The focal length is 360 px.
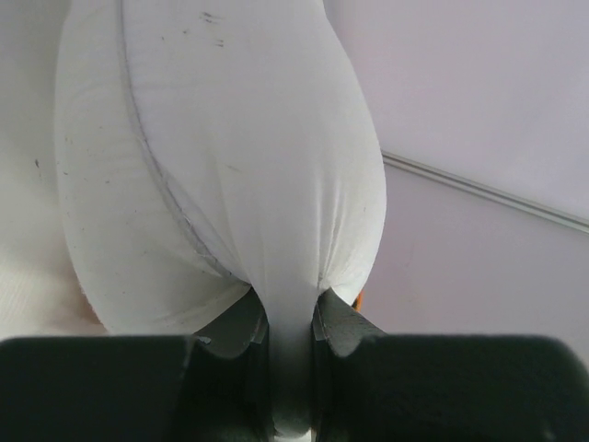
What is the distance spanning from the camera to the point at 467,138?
800 millimetres

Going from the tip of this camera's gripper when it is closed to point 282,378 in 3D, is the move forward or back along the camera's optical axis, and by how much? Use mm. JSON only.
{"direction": "back", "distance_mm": 55}

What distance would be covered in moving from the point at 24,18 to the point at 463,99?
2.239 feet

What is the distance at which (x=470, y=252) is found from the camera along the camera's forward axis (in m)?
1.003

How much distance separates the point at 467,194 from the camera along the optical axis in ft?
3.419

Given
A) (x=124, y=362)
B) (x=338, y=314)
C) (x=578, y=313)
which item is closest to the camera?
(x=124, y=362)

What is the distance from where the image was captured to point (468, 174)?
0.960 metres

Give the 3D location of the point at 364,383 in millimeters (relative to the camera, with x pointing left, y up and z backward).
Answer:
(-7, -14, -32)

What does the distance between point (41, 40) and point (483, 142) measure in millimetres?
803

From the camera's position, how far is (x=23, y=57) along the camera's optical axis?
0.259 metres

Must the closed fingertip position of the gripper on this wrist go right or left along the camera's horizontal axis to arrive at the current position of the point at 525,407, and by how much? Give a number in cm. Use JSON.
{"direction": "right", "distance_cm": 2.1}

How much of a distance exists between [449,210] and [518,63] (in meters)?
0.559

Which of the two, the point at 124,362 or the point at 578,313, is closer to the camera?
the point at 124,362

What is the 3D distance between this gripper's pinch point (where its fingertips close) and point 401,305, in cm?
95.3

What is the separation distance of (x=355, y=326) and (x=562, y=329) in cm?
105.8

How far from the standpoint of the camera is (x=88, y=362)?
3.2 centimetres

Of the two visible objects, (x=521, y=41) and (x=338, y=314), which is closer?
(x=338, y=314)

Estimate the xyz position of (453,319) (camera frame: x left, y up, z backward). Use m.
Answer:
(-0.450, -0.251, -0.969)

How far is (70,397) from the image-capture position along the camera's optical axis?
0.030 meters

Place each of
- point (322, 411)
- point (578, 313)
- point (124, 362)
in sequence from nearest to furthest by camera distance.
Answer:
point (124, 362) < point (322, 411) < point (578, 313)

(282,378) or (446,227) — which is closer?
(282,378)

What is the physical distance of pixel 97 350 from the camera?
33 millimetres

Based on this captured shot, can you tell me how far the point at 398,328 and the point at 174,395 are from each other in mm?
1062

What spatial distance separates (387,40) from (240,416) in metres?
0.697

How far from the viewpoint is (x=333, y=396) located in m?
0.053

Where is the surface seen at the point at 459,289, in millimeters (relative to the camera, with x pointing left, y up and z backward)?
(-476, -171, -986)

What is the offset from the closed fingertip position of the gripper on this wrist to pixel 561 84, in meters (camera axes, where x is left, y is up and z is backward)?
(-0.424, 0.237, -0.390)
